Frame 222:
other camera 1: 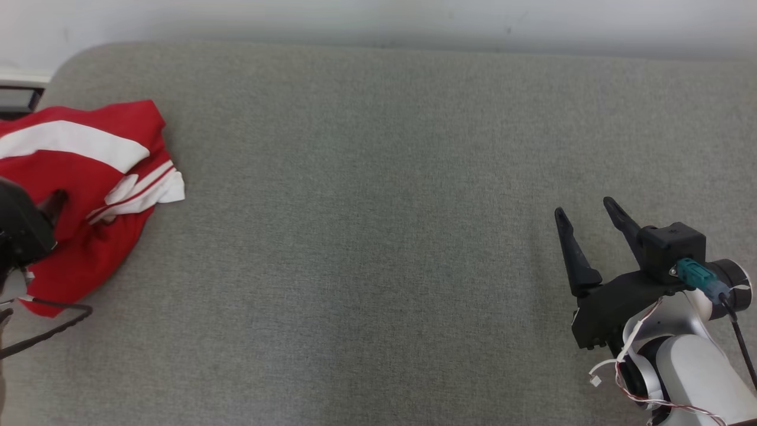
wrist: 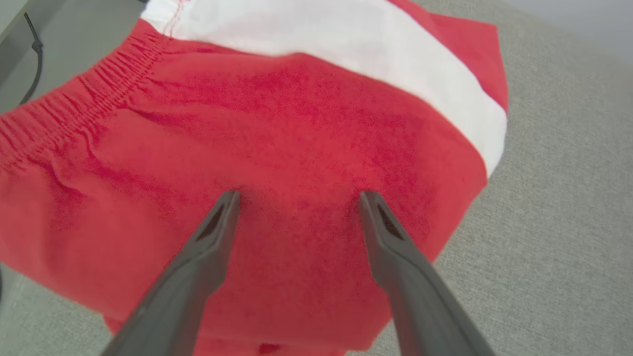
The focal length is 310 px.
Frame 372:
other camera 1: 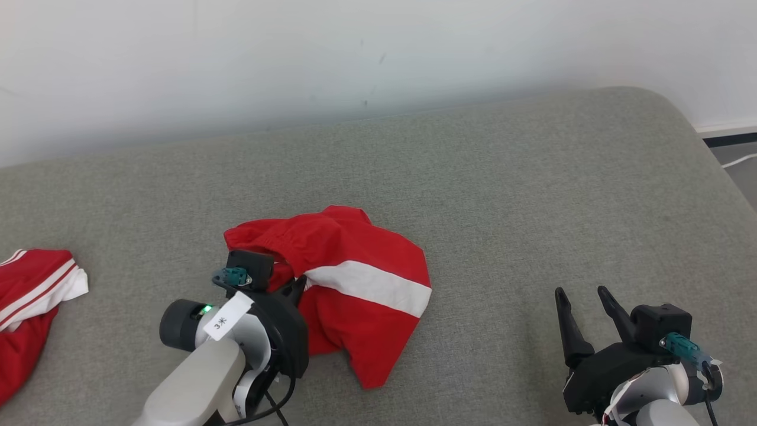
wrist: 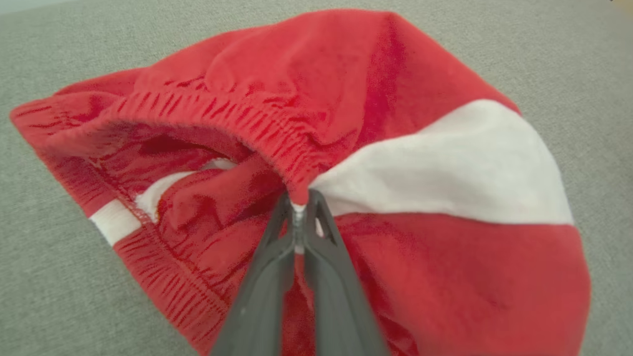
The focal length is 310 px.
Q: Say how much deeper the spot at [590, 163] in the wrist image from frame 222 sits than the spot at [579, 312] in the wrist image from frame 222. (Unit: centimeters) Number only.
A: 3.0
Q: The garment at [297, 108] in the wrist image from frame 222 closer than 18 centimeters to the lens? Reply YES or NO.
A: YES
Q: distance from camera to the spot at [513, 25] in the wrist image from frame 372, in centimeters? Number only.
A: 29.9
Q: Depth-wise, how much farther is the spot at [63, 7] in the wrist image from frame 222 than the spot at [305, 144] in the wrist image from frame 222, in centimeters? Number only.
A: 40.8
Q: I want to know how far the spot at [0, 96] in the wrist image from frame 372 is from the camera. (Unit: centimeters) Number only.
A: 16.6
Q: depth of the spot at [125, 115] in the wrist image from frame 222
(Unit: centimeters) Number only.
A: 10.9
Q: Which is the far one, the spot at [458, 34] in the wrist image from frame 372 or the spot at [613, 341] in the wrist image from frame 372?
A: spot at [458, 34] in the wrist image from frame 372
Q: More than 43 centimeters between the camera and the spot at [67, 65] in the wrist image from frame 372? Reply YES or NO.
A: NO
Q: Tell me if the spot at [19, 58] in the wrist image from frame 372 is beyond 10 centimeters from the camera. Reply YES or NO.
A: YES
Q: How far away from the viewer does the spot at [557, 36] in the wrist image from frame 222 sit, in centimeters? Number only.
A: 27.1
